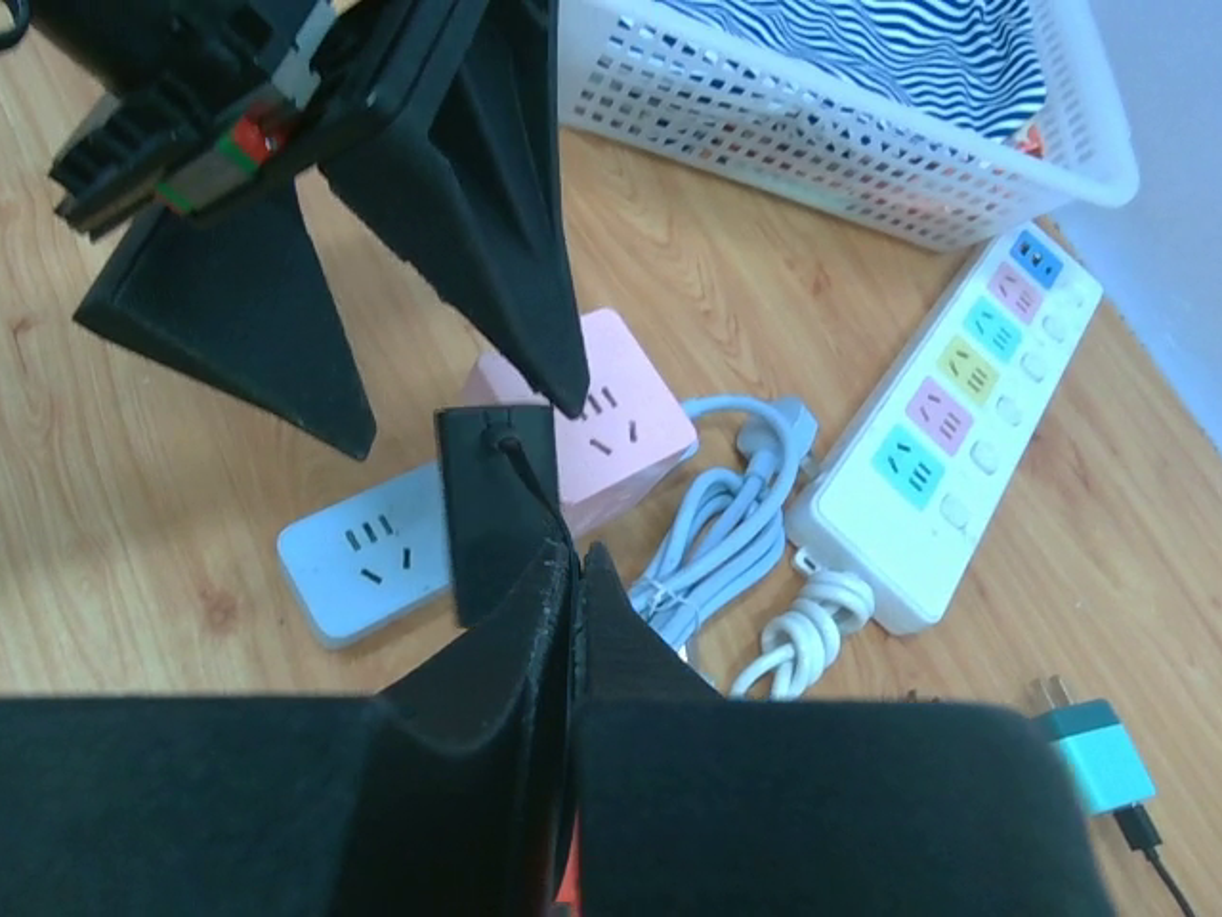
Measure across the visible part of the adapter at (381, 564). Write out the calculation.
Real size ≈ 4.5 cm
Opposite edges: (352, 498), (403, 613)
Size in the image = √((403 - 352)² + (613 - 498)²) = 126 px
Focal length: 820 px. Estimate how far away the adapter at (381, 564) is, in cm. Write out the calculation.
Depth = focal length · real size / size in the image = 820 · 4.5 / 126 = 29.3 cm
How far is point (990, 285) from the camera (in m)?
0.478
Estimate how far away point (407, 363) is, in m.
0.353
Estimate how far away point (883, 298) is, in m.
0.485
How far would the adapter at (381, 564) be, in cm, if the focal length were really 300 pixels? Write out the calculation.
Depth = focal length · real size / size in the image = 300 · 4.5 / 126 = 10.7 cm
